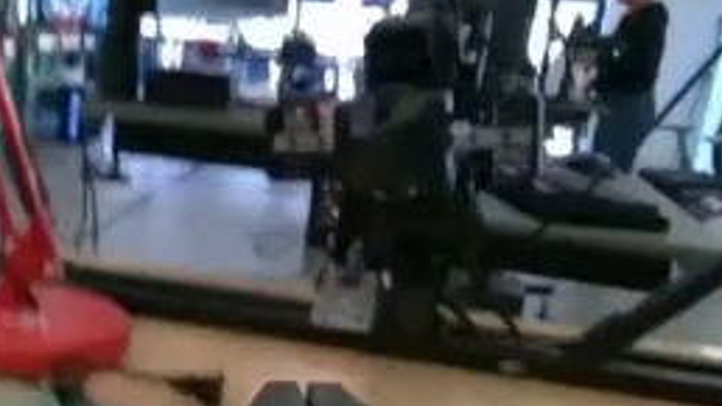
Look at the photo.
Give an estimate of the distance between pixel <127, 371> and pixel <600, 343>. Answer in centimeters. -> 38.0 cm.
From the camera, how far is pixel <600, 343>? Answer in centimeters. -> 76.2 cm.
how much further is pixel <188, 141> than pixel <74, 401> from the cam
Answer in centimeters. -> 56.0 cm.
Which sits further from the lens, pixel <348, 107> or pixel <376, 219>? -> Pixel <376, 219>.
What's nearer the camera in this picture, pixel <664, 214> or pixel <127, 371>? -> Pixel <127, 371>.
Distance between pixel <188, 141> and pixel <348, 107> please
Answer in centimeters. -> 55.3 cm.
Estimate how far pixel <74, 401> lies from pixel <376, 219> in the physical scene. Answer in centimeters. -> 31.8 cm.
